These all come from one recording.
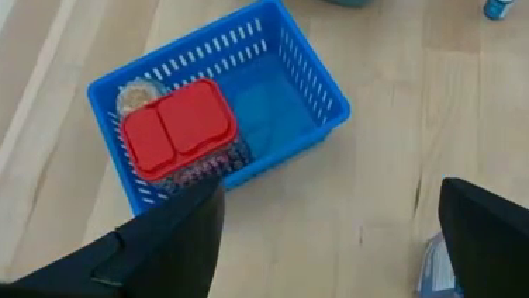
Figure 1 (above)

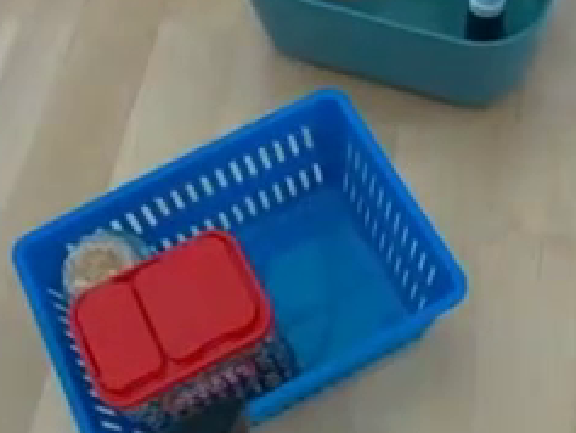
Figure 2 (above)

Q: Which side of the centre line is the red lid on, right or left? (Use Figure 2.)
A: Left.
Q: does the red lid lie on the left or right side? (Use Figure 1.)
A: Left.
